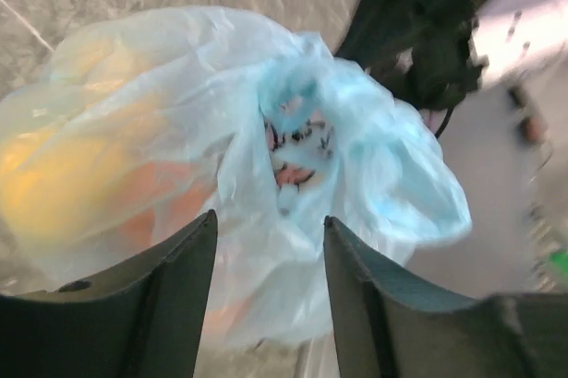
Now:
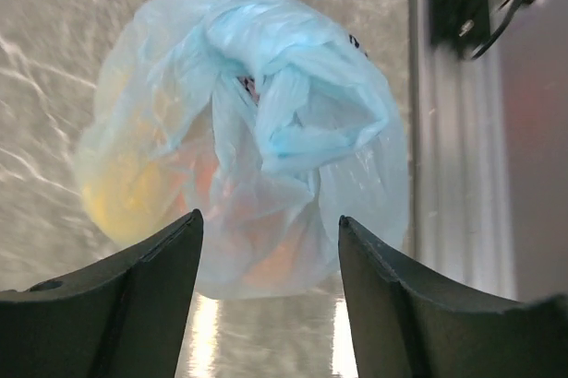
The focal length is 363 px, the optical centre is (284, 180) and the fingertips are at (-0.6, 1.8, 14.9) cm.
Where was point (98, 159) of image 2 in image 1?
[64, 128]
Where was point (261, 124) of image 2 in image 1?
[368, 185]
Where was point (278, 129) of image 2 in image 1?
[383, 199]
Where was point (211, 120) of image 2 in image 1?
[227, 147]
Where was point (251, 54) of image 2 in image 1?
[365, 119]
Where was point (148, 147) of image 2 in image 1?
[153, 145]
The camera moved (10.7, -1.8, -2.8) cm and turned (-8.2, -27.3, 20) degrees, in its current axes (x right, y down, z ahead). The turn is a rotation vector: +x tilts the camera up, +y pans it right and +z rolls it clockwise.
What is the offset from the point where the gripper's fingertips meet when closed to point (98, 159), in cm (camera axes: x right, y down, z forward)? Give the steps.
Match in image 1: (64, 128)
Lens distortion: small
Without the rotation = (64, 128) rotated by (8.2, 27.3, -20) degrees = (243, 127)
Shift in x = 243 - 98 = 145 px
Pixels from centre = 243 - 284 = -41 px
Depth = (focal length · move right - pixels from centre · move ahead) / shift = (363 · 10.7 - (-41) · (-2.8)) / 145 = (3884.1 - 114.8) / 145 = 3769.3 / 145 = 26.0 cm
Right of the camera = (x - centre x) · depth / focal length = (98 - 284) · 26.0 / 363 = -13.3 cm
Down from the camera = (y - centre y) · depth / focal length = (159 - 180) · 26.0 / 363 = -1.5 cm
From the fingertips = (right, down, depth) - fingertips = (-13.3, -1.5, 26.0) - (-0.6, 1.8, 14.9) = (-12.7, -3.3, 11.1) cm
If I closed now, would that point be between the fingertips? no
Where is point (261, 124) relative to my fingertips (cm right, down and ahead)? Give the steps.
Match in image 1: (368, 185)
Lens distortion: small
Without the rotation = (368, 185) rotated by (8.2, 27.3, -20) degrees = (576, 53)
Shift in x = 576 - 261 = 315 px
Pixels from centre = 576 - 284 = 292 px
Depth = (focal length · move right - pixels from centre · move ahead) / shift = (363 · 10.7 - 292 · (-2.8)) / 315 = (3884.1 - (-817.6)) / 315 = 4701.7 / 315 = 14.9 cm
Right of the camera = (x - centre x) · depth / focal length = (261 - 284) · 14.9 / 363 = -0.9 cm
Down from the camera = (y - centre y) · depth / focal length = (124 - 180) · 14.9 / 363 = -2.3 cm
From the fingertips = (right, down, depth) - fingertips = (-0.9, -2.3, 14.9) - (-0.6, 1.8, 14.9) = (-0.3, -4.1, 0.0) cm
If I closed now, would that point be between the fingertips? no
